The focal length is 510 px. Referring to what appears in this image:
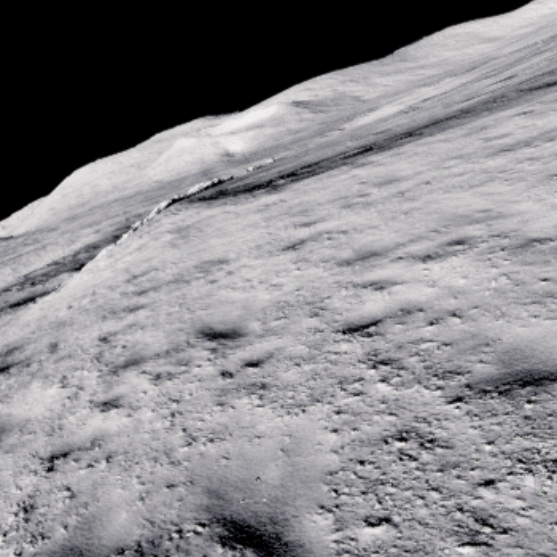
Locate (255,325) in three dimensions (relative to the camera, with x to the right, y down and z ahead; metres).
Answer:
(-0.38, 0.71, 7.51)

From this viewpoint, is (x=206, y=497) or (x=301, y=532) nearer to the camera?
(x=301, y=532)

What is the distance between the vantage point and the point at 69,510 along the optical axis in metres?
4.79

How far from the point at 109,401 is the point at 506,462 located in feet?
17.3

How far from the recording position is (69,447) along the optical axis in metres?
6.17

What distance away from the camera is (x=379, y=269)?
7567 mm

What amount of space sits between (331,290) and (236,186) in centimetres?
1619

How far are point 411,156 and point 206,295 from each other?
20.2 feet

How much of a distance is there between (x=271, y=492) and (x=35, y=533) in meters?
2.49

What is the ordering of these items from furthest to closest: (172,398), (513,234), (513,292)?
(513,234) > (172,398) > (513,292)

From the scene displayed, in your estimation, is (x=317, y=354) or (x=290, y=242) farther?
(x=290, y=242)

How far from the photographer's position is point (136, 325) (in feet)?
32.1

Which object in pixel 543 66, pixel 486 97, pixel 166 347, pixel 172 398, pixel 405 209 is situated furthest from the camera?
pixel 543 66

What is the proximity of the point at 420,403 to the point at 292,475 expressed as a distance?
4.13 feet

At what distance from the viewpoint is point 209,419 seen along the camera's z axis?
18.2ft

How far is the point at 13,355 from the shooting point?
1280 cm

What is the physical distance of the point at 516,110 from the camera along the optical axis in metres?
12.5

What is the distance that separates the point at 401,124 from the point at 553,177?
51.0 ft

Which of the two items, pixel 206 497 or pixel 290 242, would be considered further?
pixel 290 242

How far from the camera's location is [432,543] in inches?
125

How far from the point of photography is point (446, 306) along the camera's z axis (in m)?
5.97

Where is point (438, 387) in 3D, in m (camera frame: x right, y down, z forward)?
(1.35, 0.96, 4.62)

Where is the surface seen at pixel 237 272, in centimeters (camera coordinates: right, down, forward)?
(-87, -9, 1015)
